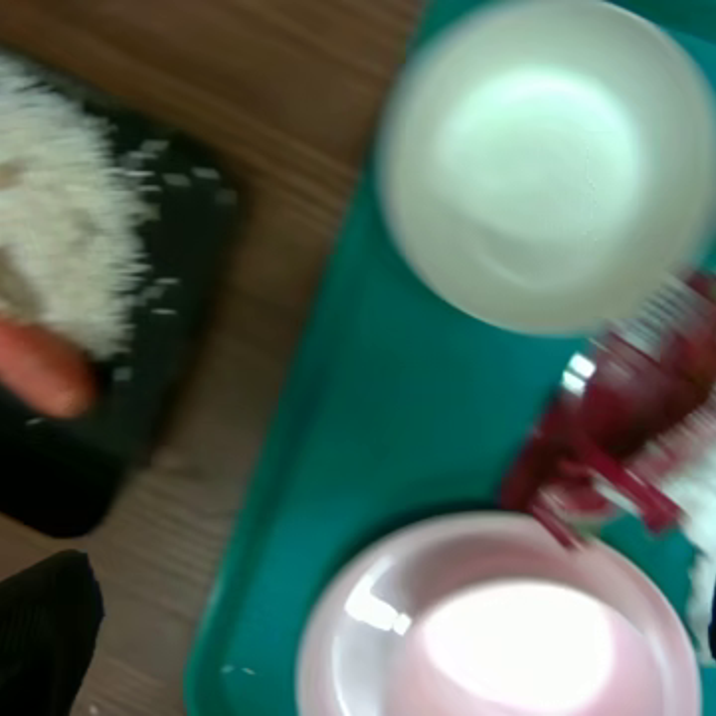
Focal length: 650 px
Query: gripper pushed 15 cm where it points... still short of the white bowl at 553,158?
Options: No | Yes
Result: Yes
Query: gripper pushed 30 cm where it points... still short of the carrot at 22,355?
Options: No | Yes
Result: No
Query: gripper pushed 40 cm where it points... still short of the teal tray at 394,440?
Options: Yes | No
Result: No
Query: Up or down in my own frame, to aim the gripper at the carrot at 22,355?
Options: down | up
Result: down
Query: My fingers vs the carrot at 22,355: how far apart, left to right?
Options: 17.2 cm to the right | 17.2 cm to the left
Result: 17.2 cm to the left
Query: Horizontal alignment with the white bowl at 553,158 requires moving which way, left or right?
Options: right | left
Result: right
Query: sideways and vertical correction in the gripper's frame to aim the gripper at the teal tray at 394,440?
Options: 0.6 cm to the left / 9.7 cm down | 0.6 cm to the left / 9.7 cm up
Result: 0.6 cm to the left / 9.7 cm down
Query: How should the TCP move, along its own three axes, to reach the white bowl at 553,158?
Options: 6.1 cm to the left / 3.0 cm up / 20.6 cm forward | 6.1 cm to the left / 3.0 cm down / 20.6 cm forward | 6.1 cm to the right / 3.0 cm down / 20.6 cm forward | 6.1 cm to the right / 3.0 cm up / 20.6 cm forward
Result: 6.1 cm to the right / 3.0 cm up / 20.6 cm forward
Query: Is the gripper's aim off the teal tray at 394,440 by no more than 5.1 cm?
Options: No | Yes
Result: No
